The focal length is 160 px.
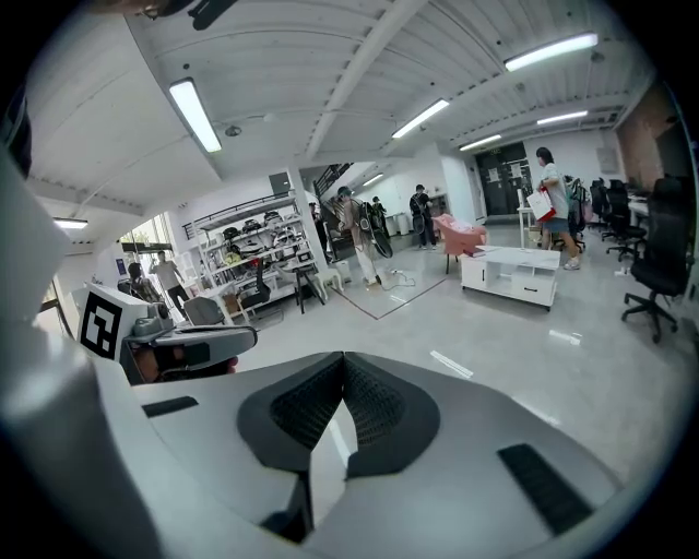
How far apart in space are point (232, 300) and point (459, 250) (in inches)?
148.94

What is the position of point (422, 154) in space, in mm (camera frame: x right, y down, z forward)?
(2216, -3473, 3942)

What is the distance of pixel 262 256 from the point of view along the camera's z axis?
2695 mm

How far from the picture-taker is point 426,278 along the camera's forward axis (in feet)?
7.816

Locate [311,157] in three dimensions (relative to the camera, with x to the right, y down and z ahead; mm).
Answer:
(-735, -2513, 3113)

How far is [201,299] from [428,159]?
5889 millimetres

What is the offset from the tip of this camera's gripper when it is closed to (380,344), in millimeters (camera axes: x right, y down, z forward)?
(315, 575, 1278)

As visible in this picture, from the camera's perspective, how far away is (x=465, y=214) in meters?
4.206

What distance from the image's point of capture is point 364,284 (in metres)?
2.876

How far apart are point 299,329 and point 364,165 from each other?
4938 mm

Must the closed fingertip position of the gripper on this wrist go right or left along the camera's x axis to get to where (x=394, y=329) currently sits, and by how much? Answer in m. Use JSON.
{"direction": "right", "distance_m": 0.484}

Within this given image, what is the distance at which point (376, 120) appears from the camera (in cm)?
243.0

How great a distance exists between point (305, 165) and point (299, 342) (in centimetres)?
354.1

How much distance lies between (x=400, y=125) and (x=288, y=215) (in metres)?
3.000

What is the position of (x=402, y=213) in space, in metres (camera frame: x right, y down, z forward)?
(1.983, -2.120, 5.439)

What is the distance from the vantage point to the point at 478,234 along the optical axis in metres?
1.733

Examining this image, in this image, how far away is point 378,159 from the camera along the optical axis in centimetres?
389.5

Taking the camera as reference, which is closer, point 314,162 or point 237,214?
point 237,214

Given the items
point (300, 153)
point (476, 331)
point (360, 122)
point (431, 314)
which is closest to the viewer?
point (476, 331)

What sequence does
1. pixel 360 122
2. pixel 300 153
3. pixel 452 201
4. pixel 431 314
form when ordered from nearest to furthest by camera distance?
pixel 431 314 → pixel 360 122 → pixel 300 153 → pixel 452 201

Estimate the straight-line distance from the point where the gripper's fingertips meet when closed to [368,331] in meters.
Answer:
1.612

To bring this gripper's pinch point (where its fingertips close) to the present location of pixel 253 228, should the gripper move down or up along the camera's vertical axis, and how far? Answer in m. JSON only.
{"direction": "up", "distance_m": 0.852}

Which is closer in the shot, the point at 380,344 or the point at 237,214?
the point at 380,344

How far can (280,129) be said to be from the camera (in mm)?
2056

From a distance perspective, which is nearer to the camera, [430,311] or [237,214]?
[430,311]

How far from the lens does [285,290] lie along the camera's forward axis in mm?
3167

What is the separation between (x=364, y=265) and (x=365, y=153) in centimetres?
319.0
